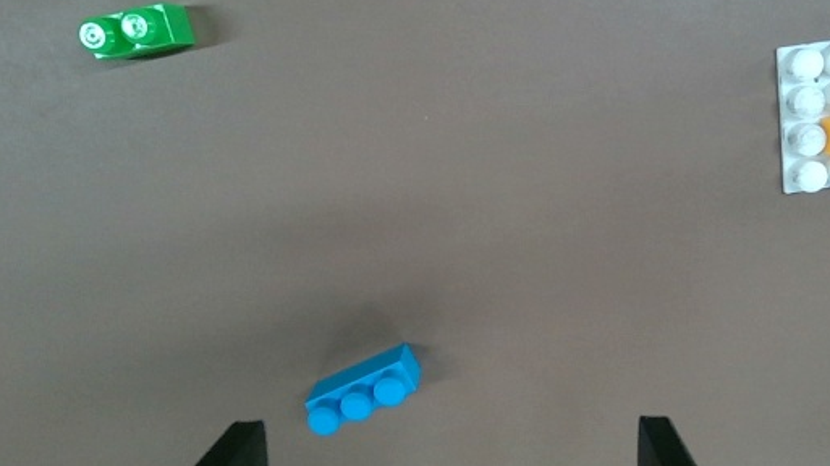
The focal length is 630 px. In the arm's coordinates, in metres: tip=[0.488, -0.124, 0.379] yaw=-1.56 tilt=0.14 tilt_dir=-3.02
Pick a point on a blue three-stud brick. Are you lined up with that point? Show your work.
Blue three-stud brick: pixel (361, 392)
Going straight down, the gripper lands at: (475, 164)
Error right in the image ≈ -0.101 m
Error up in the image ≈ -0.186 m
Image right, in the arm's axes = (cos(yaw), sin(yaw)) = (cos(-1.56), sin(-1.56)) = (0.011, -1.000)
Image up, in the arm's axes = (-sin(yaw), cos(yaw)) = (1.000, 0.011)
Move = error right × image right + error up × image up = -0.101 × (0.011, -1.000) + (-0.186) × (1.000, 0.011) = (-0.187, 0.099) m
New position = tip + move = (0.488, -0.124) + (-0.187, 0.099) = (0.301, -0.025) m
Distance to move = √((-0.187)² + 0.099²) = 0.212 m
Lined up (within 0.02 m)? 0.212 ≥ 0.02, so no
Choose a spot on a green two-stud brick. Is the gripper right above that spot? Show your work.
Green two-stud brick: pixel (133, 36)
Going straight down, the gripper lands at: (475, 164)
Error right in the image ≈ -0.251 m
Error up in the image ≈ 0.111 m
Image right, in the arm's axes = (cos(yaw), sin(yaw)) = (cos(-1.56), sin(-1.56)) = (0.011, -1.000)
Image up, in the arm's axes = (-sin(yaw), cos(yaw)) = (1.000, 0.011)
Move = error right × image right + error up × image up = -0.251 × (0.011, -1.000) + 0.111 × (1.000, 0.011) = (0.108, 0.252) m
New position = tip + move = (0.488, -0.124) + (0.108, 0.252) = (0.596, 0.128) m
Distance to move = √(0.108² + 0.252²) = 0.274 m
Lined up (within 0.02 m)? 0.274 ≥ 0.02, so no
